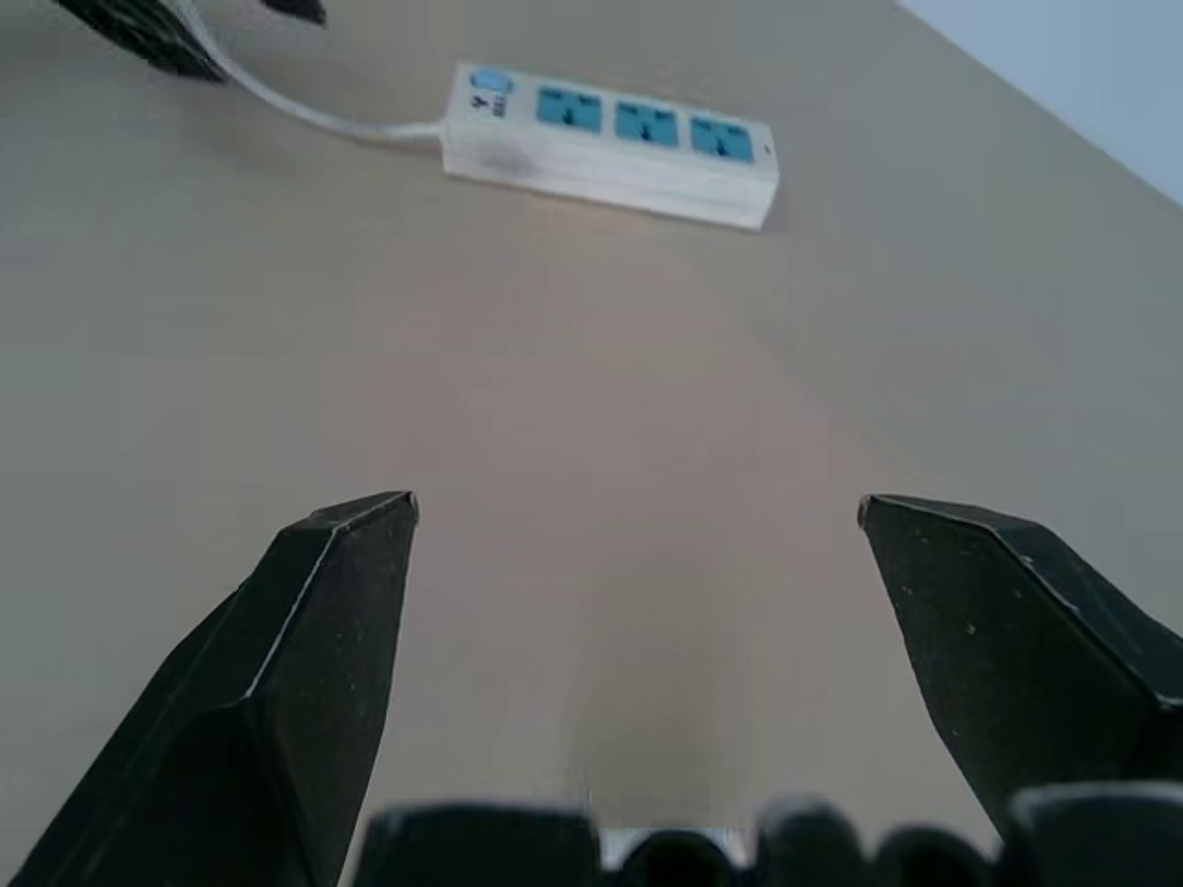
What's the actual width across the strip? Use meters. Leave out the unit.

0.061

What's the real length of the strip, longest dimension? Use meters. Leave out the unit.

0.179

